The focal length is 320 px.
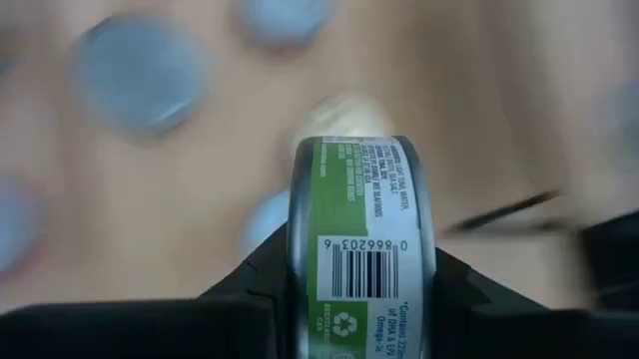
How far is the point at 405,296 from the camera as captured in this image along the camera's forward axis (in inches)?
2.74

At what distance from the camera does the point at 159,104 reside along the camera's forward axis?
25.1cm

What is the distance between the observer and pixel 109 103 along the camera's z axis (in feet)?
0.78

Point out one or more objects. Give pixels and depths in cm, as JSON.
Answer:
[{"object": "green-sided tin", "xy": [361, 244], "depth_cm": 7.2}]

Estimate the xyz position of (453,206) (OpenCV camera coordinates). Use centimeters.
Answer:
(16.7, 3.1, 40.5)

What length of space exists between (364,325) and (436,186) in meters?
0.36

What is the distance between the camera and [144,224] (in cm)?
26.3

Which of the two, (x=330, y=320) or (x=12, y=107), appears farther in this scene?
(x=12, y=107)

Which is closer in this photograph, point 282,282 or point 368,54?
point 282,282

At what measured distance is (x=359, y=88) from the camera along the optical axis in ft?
1.22

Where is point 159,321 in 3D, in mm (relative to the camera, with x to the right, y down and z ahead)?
(-17, 15, 34)

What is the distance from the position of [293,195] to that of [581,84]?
0.34 metres

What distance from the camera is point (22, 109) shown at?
0.24 meters

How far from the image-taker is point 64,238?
24.0 centimetres

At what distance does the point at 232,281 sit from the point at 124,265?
238 millimetres

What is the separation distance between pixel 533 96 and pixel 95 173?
58.9cm

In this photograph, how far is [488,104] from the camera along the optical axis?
460 mm

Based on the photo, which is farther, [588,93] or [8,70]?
[588,93]
